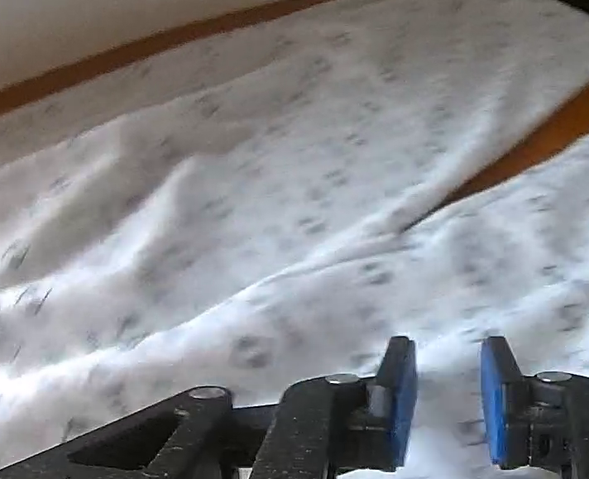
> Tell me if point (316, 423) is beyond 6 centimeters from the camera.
yes
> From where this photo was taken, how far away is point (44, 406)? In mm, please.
146 millimeters
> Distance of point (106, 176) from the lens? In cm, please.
22.8 centimeters
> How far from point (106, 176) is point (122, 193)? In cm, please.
1.0 centimeters
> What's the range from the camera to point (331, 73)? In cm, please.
31.3 centimeters
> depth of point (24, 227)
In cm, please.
21.1 centimeters
